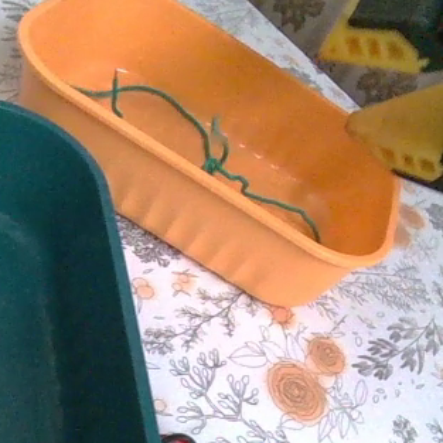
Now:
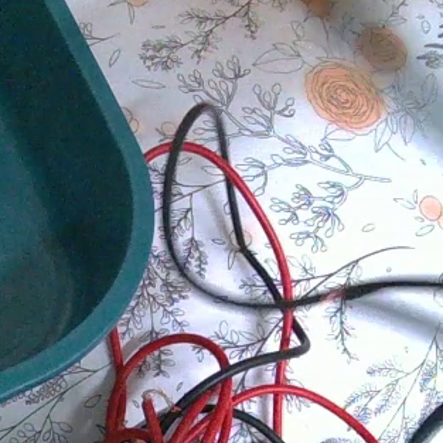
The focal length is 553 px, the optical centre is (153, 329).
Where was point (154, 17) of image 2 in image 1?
[157, 309]
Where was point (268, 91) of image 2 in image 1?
[238, 381]
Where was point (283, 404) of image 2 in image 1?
out of view
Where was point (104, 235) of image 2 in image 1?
out of view
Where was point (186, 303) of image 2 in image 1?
out of view
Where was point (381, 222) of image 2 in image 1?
out of view
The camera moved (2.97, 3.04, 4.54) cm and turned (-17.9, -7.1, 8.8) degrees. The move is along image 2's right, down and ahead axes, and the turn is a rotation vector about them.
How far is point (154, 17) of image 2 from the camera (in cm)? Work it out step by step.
Same point in image 1: (157, 309)
Lens distortion: small
Corrected for the turn = (157, 309) rotated by (17.9, 7.1, -8.8) degrees = (211, 122)
Parallax in y = 122 - 17 = 105 px
Pixels from centre = 122 - 329 = -207 px
Depth = (focal length × move down - pixels from centre × move ahead) / parallax = (553 × 3.04 - (-207) × 4.54) / 105 = (1681.12 - (-939.78)) / 105 = 2620.9 / 105 = 25.0 cm
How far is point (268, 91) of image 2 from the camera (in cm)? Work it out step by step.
Same point in image 1: (238, 381)
Lens distortion: small
Corrected for the turn = (238, 381) rotated by (17.9, 7.1, -8.8) degrees = (307, 185)
Parallax in y = 185 - 91 = 94 px
Pixels from centre = 185 - 329 = -144 px
Depth = (focal length × move down - pixels from centre × move ahead) / parallax = (553 × 3.04 - (-144) × 4.54) / 94 = (1681.12 - (-653.76)) / 94 = 2334.88 / 94 = 24.8 cm
